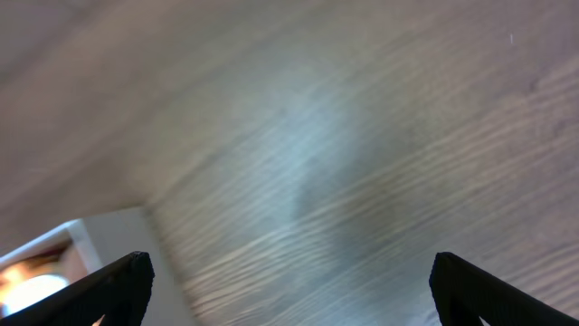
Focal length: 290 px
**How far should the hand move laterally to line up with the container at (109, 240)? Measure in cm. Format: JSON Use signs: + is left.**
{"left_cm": 18.7}

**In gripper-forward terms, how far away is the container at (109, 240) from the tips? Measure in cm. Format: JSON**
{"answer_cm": 17.1}

